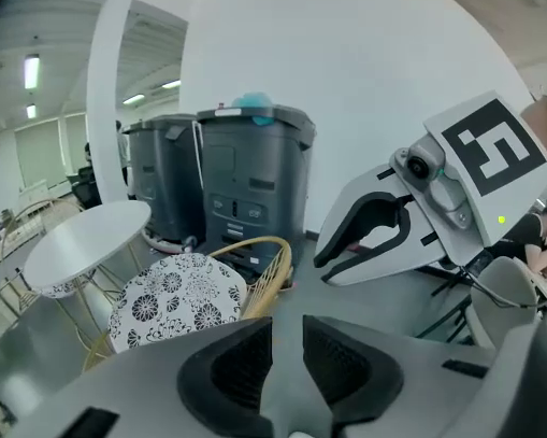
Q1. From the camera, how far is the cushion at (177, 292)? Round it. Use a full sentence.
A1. The cushion at (177, 292) is at a depth of 0.46 m.

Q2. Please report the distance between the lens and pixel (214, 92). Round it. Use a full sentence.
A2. From where the picture was taken, pixel (214, 92) is about 1.22 m away.

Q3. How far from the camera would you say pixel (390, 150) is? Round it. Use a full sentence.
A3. The depth of pixel (390, 150) is 0.99 m.

